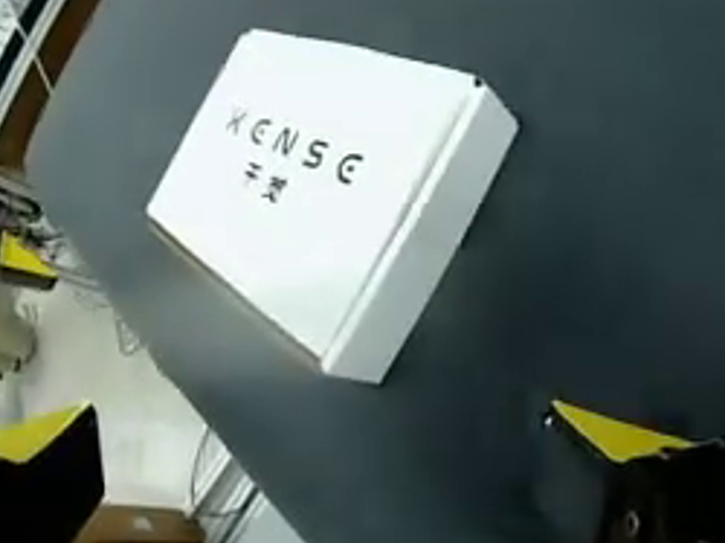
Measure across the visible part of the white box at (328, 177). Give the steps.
Physical size ≈ 13.4 cm
Edge pixels: (256, 309), (395, 58)
Size in pixels = √((395 − 256)² + (309 − 58)²) = 287 px
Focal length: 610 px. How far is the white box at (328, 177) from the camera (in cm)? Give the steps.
Distance = focal length × physical size ÷ size in pixels = 610 × 13.4 ÷ 287 = 28.5 cm
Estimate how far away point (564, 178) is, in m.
0.248
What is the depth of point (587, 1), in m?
0.268
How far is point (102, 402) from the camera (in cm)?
180.7
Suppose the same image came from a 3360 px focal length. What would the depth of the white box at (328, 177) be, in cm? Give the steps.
Distance = focal length × physical size ÷ size in pixels = 3360 × 13.4 ÷ 287 = 156.9 cm
